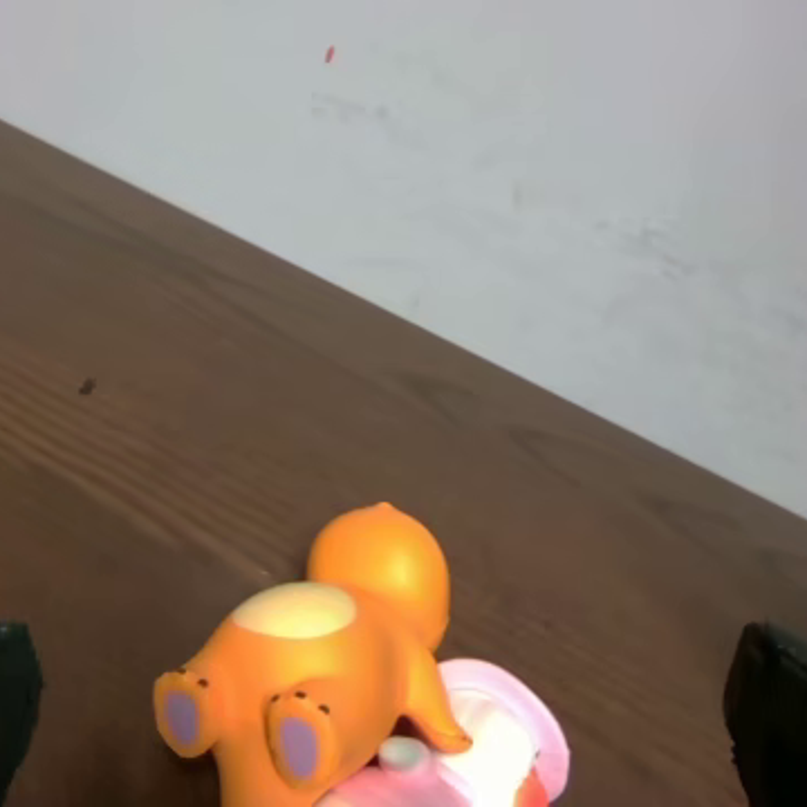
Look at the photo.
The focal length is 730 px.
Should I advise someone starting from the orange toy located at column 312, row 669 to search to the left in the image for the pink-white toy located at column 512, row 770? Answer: No
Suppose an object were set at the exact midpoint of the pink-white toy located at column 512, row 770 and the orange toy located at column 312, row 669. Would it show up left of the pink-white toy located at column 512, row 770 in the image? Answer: Yes
